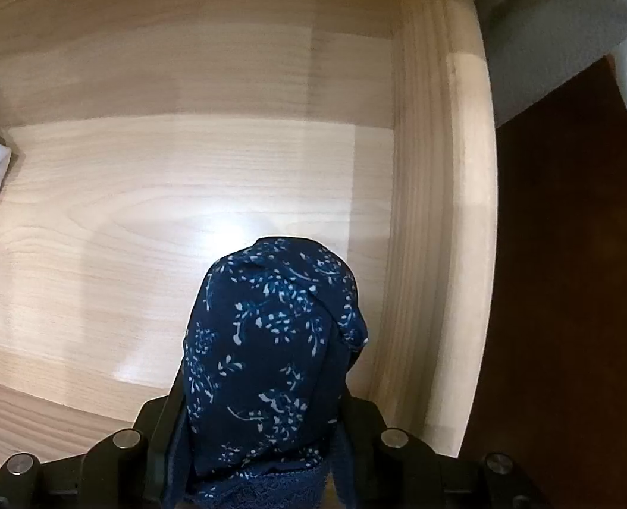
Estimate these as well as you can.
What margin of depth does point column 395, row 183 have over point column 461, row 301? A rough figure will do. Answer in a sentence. Depth difference is 0.07m.
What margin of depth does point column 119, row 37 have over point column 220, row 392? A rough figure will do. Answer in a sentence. Depth difference is 0.07m.
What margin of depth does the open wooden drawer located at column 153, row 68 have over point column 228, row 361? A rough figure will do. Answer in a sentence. Depth difference is 0.07m.
